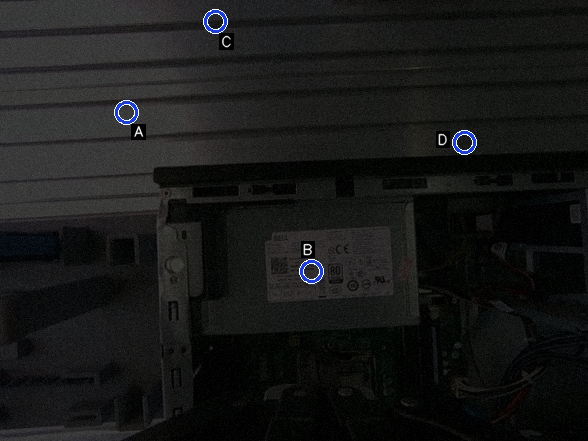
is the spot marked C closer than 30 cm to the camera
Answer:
No.
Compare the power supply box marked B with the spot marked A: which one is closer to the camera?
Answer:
The closer one is the power supply box marked B.
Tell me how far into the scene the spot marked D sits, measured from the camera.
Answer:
About 38.6 cm from the camera.
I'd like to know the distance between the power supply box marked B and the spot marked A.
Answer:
Just about 28.6 cm.
